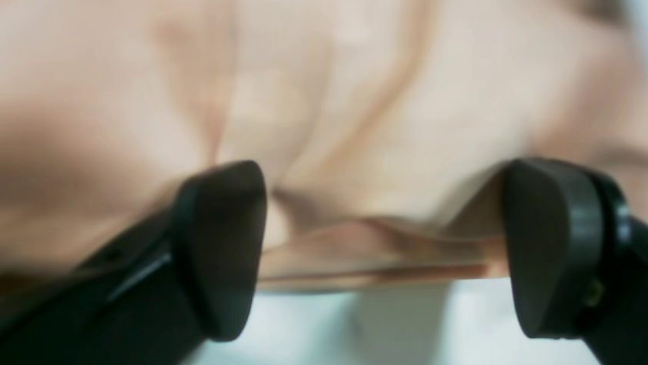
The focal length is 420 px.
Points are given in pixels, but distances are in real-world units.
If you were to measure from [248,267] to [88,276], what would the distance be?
36 mm

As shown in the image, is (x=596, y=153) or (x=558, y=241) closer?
(x=558, y=241)

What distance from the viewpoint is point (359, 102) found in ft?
0.347

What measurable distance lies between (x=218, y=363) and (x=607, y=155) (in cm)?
12.9

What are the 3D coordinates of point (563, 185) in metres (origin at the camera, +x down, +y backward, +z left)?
(0.000, -0.071, -0.044)

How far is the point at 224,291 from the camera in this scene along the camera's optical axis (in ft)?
0.293

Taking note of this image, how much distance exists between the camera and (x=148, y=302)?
76mm

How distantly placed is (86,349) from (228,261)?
30 mm

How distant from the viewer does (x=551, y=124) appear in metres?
0.102

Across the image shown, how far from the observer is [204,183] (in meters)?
0.087

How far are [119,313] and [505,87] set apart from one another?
0.096 meters

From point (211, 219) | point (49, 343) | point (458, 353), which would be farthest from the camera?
point (458, 353)

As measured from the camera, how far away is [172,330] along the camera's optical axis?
0.082 metres

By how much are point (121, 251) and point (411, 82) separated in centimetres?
7.2

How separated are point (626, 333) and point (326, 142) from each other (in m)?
0.077

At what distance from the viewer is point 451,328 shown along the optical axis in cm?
12.4

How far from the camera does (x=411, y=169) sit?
0.101 meters

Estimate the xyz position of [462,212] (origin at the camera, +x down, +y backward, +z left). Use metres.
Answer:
(0.008, -0.101, -0.035)

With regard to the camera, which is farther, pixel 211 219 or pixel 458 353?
pixel 458 353

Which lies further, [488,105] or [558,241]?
[488,105]

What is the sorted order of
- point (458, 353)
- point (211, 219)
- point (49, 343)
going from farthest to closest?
point (458, 353) → point (211, 219) → point (49, 343)

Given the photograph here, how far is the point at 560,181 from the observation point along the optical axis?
7.2 cm

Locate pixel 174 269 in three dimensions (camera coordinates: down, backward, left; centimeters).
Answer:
(1.6, -8.0, 2.6)
